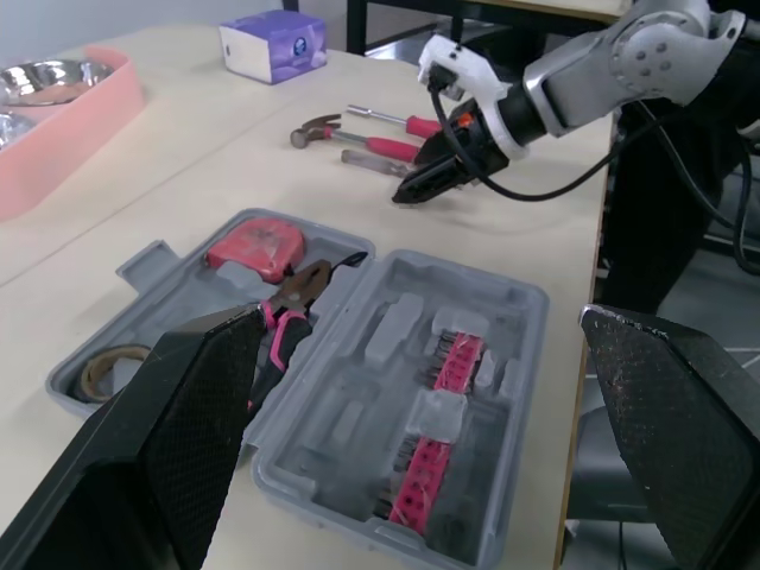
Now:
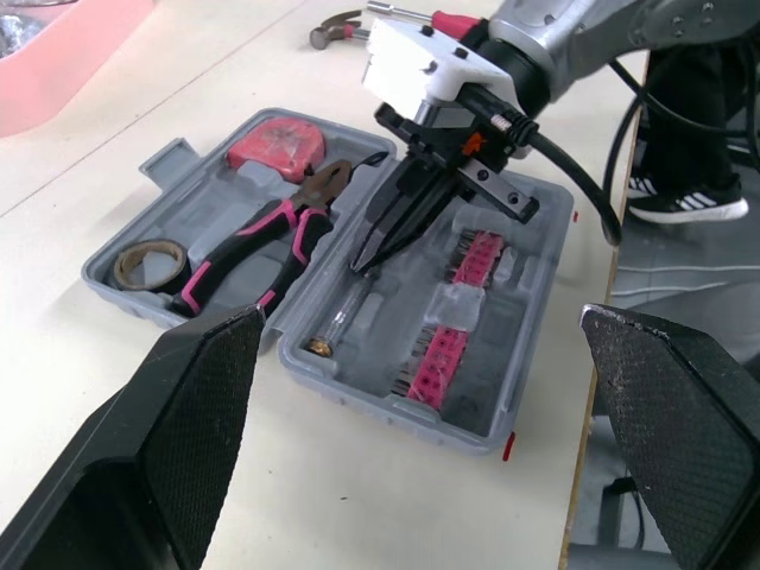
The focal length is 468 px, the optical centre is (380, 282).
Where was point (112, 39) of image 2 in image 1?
[98, 138]
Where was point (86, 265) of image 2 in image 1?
[51, 374]
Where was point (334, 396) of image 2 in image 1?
[311, 519]
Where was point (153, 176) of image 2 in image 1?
[130, 279]
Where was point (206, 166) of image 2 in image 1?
[184, 267]
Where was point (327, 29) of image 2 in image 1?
[307, 130]
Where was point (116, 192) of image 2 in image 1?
[91, 292]
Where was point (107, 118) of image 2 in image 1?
[87, 214]
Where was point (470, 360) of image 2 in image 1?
[454, 474]
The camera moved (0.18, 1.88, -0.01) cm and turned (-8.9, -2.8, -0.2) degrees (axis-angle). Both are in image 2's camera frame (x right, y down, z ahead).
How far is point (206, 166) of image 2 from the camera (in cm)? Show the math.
In image 1: (184, 267)
Lens distortion: small
Corrected for the turn = (184, 267) rotated by (8.9, 2.8, 0.2) degrees = (207, 194)
Disparity in y = 194 - 166 = 28 px
Pixels from centre = 194 - 282 = -88 px
Depth = (focal length * move down - pixels from centre * move ahead) / disparity = (468 * 1.88 - (-88) * (-0.01)) / 28 = (879.84 - 0.88) / 28 = 878.96 / 28 = 31.4 cm
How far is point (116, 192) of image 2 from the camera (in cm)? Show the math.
In image 1: (91, 292)
Lens distortion: small
Corrected for the turn = (91, 292) rotated by (8.9, 2.8, 0.2) degrees = (119, 219)
Disparity in y = 219 - 192 = 27 px
Pixels from centre = 219 - 282 = -63 px
Depth = (focal length * move down - pixels from centre * move ahead) / disparity = (468 * 1.88 - (-63) * (-0.01)) / 27 = (879.84 - 0.63) / 27 = 879.21 / 27 = 32.6 cm
